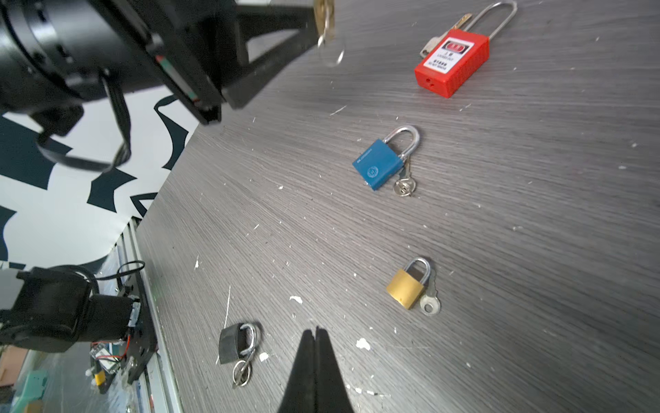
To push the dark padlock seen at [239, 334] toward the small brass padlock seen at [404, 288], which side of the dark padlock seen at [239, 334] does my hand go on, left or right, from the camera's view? left
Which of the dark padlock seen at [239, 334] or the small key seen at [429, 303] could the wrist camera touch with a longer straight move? the dark padlock
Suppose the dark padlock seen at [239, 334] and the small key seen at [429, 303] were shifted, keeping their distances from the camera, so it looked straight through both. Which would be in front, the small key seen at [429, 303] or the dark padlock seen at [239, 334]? the small key
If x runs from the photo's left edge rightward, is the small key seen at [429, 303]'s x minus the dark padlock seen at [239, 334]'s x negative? no
